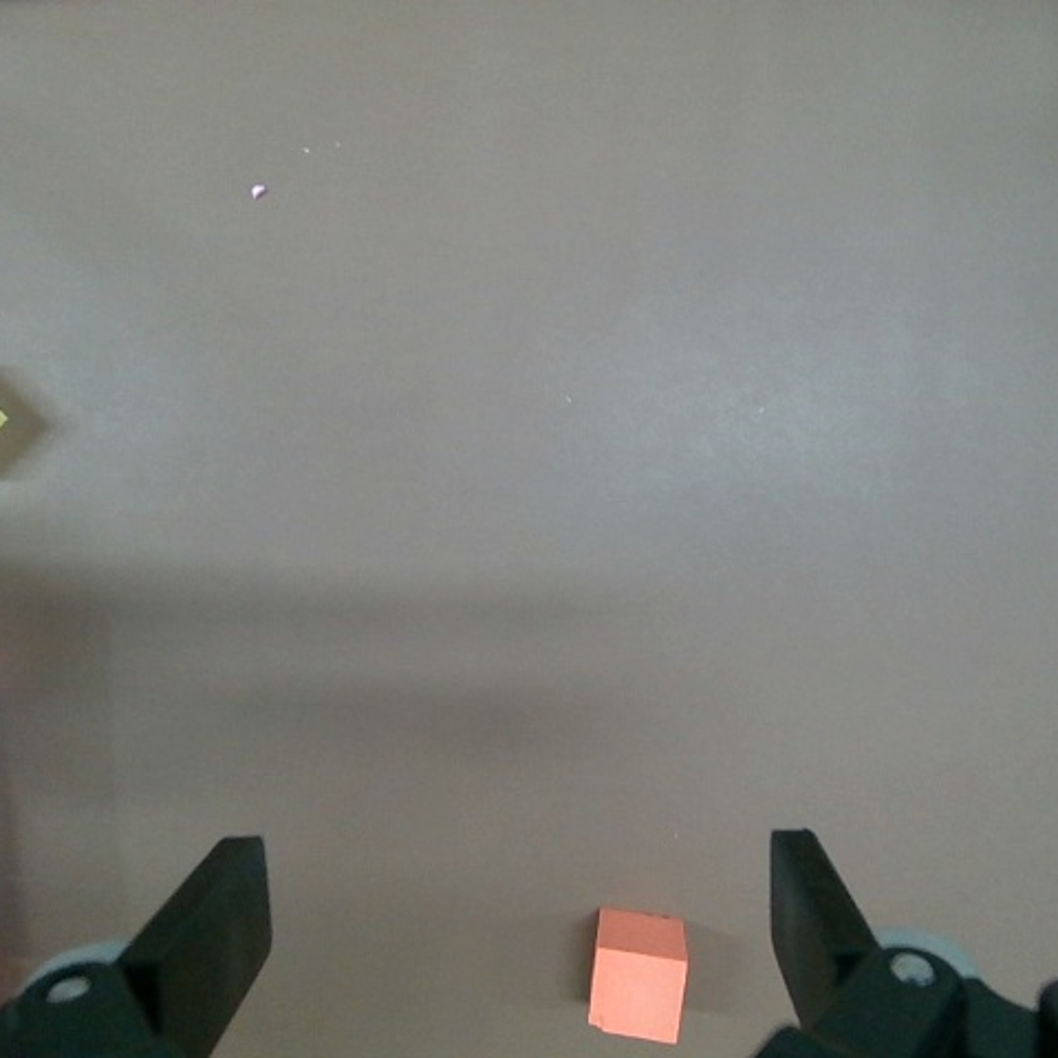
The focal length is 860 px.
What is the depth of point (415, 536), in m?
0.621
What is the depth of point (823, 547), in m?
0.607
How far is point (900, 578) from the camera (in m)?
0.605
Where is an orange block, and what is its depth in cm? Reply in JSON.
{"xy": [640, 964], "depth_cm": 57.3}
